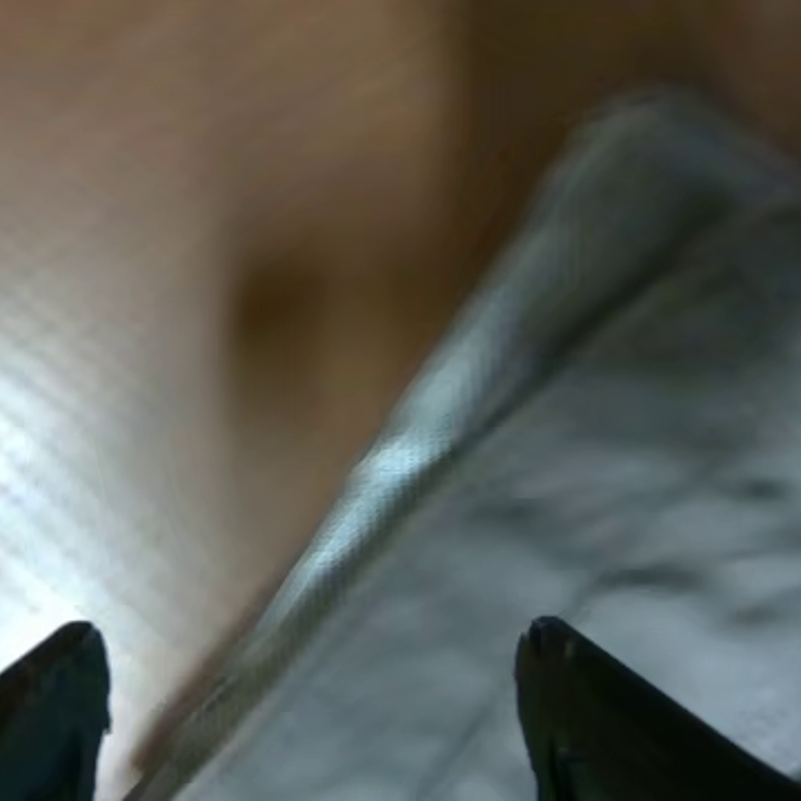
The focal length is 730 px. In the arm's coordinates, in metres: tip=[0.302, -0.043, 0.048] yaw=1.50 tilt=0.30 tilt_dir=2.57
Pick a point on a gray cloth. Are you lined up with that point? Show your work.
Gray cloth: at (726, 488)
Spot straight below the gripper: (268, 507)
Error right in the picture ≈ 0.108 m
Error up in the picture ≈ 0.000 m
Picture right, in the arm's axes = (cos(yaw), sin(yaw)) = (cos(1.50), sin(1.50)) = (0.071, 0.997)
Picture up, in the arm's axes = (-sin(yaw), cos(yaw)) = (-0.997, 0.071)
Move = error right × picture right + error up × picture up = 0.108 × (0.071, 0.997) + 0.000 × (-0.997, 0.071) = (0.008, 0.108) m
Goal = tip + move = (0.302, -0.043) + (0.008, 0.108) = (0.310, 0.065) m
Distance to move = √(0.008² + 0.108²) = 0.108 m
Lined up (within 0.02 m)? 0.108 ≥ 0.02, so no
